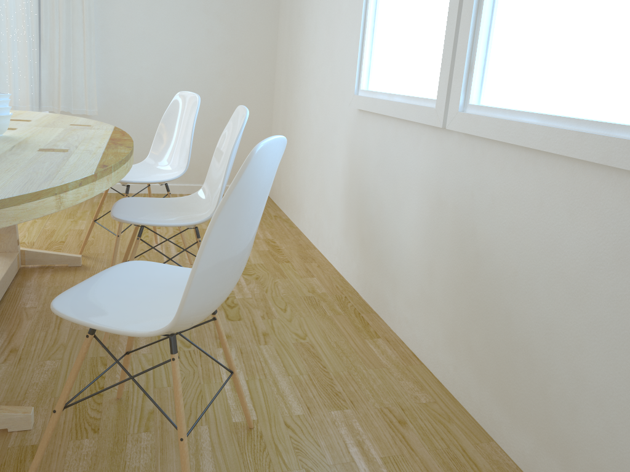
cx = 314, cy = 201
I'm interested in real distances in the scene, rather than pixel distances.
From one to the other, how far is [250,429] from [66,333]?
91 cm

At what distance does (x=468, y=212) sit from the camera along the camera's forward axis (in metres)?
1.81

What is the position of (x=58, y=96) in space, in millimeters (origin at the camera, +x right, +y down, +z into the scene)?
(-1860, -766, 3952)

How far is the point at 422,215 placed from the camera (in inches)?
82.8

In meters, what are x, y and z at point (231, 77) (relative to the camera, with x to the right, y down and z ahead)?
(-0.67, -1.00, 4.38)

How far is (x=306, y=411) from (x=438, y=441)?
0.42m

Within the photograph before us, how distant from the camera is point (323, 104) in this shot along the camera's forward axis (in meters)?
3.27

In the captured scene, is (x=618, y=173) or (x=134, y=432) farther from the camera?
(x=134, y=432)

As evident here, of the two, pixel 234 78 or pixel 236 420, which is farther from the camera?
pixel 234 78

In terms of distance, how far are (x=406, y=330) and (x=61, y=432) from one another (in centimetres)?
130

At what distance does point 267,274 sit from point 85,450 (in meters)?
1.47

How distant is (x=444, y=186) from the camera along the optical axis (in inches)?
77.1

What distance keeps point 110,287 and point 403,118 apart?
1.28 m

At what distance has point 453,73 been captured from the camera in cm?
182

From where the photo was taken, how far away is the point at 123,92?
4168 mm

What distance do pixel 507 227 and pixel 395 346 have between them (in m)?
0.81

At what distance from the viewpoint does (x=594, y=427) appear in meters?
1.30

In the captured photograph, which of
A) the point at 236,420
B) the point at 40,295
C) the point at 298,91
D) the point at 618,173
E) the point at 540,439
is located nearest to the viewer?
the point at 618,173

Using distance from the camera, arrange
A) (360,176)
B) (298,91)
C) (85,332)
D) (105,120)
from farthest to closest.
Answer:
(105,120) > (298,91) > (360,176) > (85,332)

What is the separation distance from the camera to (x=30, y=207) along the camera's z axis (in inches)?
49.5

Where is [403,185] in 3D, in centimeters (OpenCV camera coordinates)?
(37, -7, 227)

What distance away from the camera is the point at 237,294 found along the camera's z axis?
2580 mm

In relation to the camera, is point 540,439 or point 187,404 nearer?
point 540,439
